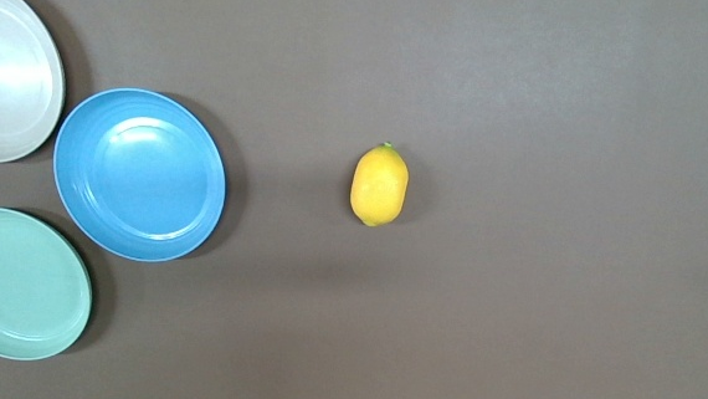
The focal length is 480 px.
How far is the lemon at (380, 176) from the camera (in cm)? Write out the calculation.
Real span ≈ 9.1 cm
Opposite edges: (370, 226), (388, 144)
Apparent span = √((388 − 370)² + (226 − 144)²) = 84 px
Depth = focal length × real span / apparent span = 480 × 9.1 / 84 = 52.0 cm
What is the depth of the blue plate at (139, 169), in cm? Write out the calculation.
Real span ≈ 20.4 cm
Opposite edges: (74, 109), (204, 239)
Apparent span = √((204 − 74)² + (239 − 109)²) = 184 px
Depth = focal length × real span / apparent span = 480 × 20.4 / 184 = 53.2 cm
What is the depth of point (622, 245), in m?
0.579
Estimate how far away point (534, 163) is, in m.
0.557
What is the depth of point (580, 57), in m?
0.525
